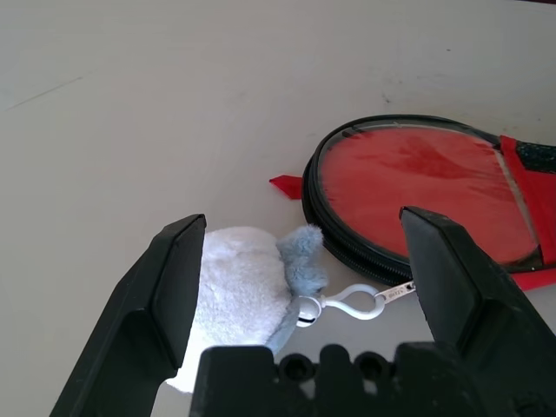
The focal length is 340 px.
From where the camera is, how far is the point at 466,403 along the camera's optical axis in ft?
0.18

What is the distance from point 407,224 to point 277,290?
2.79 inches

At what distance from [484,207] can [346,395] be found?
25.8 cm

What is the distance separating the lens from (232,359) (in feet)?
0.20

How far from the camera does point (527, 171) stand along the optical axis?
10.96 inches

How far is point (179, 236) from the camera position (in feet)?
0.33

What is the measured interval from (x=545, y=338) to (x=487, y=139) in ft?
0.94

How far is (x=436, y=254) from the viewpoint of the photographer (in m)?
0.10

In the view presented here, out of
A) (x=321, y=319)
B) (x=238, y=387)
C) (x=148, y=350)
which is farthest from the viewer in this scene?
(x=321, y=319)

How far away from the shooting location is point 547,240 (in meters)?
0.24

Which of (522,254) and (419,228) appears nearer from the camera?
(419,228)

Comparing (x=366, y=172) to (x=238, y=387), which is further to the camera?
(x=366, y=172)

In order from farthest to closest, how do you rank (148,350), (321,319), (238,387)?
(321,319), (148,350), (238,387)

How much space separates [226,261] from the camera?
0.540ft

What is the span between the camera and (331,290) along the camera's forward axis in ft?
0.74

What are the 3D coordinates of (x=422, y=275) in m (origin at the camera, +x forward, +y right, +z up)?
(0.104, 0.044, -0.020)

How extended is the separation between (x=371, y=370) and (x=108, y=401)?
0.166 feet

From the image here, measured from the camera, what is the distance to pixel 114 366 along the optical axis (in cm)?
6.9

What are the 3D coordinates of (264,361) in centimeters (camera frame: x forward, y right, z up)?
(6.1, -0.2, -2.7)

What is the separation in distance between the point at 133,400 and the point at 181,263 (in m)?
0.04

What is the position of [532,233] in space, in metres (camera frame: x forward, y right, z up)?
(0.242, 0.181, -0.016)

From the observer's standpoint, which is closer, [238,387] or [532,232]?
[238,387]

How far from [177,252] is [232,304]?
0.07m
